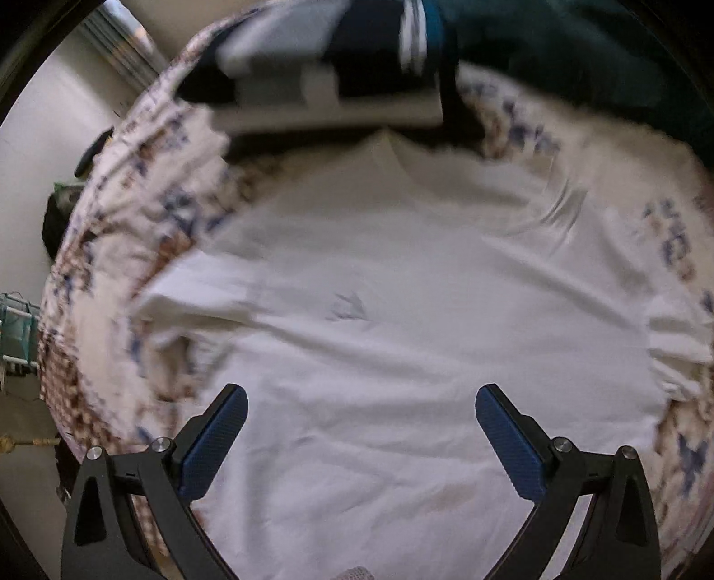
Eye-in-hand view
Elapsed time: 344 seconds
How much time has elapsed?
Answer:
344 seconds
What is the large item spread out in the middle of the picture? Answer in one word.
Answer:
Shirt
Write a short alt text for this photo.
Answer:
A gripper held over a white shirt laid out on a floral bedspread.
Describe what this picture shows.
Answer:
A white shirt is spread out on a floral-patterned bed, with folded black, grey and white fabric above it and two gripper fingers with blue pads reaching in from the bottom.
Based on this photo, what's the distance between the white T-shirt at (403, 313) and the spot at pixel (428, 458)?
Answer:
approximately 5.3 inches
